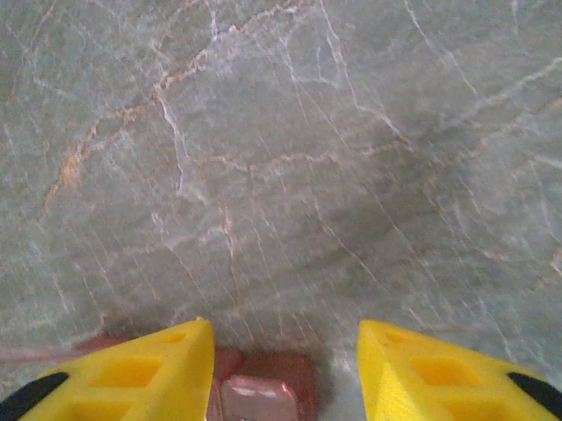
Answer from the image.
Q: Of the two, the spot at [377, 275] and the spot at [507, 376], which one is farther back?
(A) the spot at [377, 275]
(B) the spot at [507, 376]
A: A
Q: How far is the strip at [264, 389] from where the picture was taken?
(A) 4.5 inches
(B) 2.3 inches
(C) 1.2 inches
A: A
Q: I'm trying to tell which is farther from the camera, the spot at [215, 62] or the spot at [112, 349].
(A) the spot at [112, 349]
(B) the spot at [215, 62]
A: B
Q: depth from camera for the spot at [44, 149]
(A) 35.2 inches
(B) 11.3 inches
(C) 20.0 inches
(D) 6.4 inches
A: D
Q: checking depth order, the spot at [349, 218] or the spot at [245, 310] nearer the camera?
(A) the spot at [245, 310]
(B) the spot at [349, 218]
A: B
